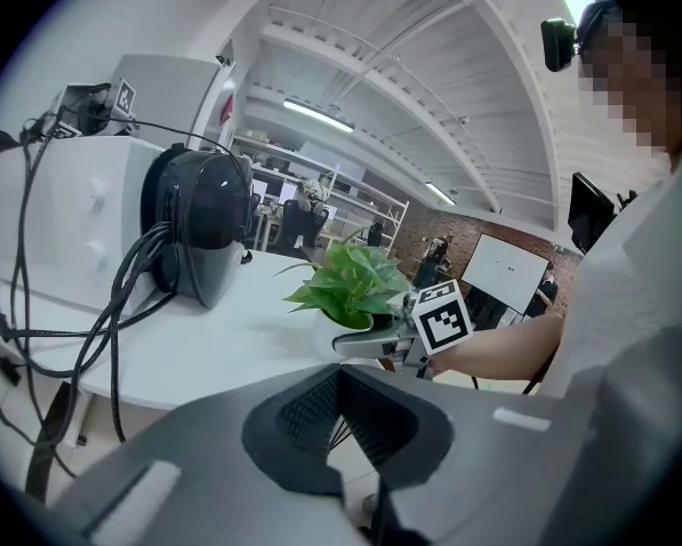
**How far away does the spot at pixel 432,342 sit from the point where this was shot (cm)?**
19.5 cm

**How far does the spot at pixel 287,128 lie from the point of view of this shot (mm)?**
2761 mm

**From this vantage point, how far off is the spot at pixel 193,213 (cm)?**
16.7 cm

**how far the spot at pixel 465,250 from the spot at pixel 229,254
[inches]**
190.2 in

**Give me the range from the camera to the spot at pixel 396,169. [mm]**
3744 mm

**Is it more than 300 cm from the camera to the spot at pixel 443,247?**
yes

